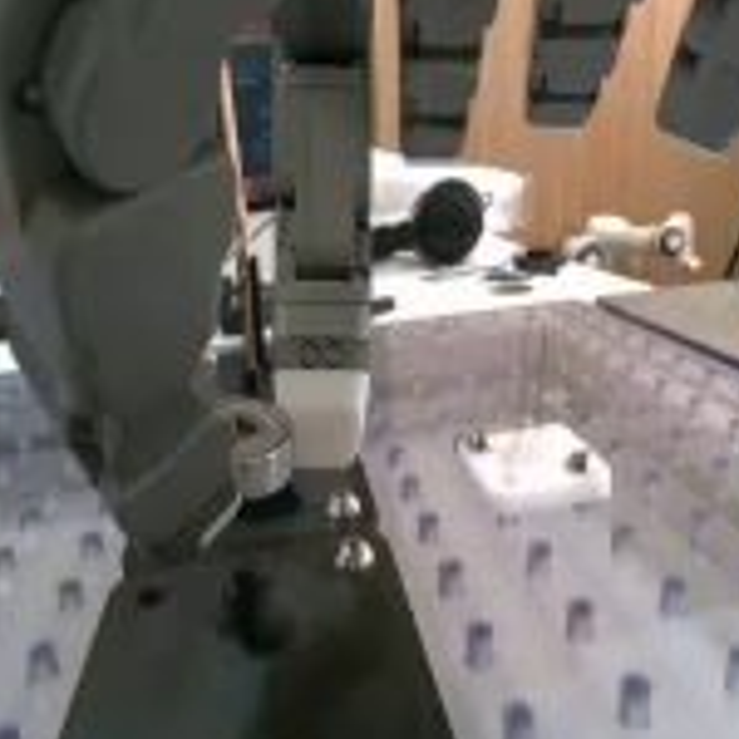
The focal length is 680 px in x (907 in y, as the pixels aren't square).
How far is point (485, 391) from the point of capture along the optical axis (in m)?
0.324

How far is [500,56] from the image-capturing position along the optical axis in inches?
97.92

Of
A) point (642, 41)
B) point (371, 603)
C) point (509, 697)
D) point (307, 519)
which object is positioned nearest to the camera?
point (509, 697)

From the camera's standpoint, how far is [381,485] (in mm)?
242

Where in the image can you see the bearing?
(258, 450)

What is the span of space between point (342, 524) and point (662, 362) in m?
0.216

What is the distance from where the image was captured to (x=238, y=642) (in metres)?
0.156

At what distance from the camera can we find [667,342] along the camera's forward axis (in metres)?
0.375

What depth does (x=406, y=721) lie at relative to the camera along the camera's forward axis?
0.129 metres

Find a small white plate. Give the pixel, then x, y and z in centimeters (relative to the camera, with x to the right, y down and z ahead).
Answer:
[534,475], at (5.7, 2.7, 22.8)

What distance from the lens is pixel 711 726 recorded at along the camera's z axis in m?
0.129

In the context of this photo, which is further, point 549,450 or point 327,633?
point 549,450

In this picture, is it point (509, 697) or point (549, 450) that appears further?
point (549, 450)

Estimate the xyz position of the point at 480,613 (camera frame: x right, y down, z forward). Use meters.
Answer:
(0.028, 0.047, 0.171)

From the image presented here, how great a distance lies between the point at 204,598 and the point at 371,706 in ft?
0.194

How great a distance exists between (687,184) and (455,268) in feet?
7.079

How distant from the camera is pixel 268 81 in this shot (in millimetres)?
994

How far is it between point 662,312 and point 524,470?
257mm

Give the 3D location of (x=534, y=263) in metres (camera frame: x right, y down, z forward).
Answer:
(0.243, -0.117, 0.977)
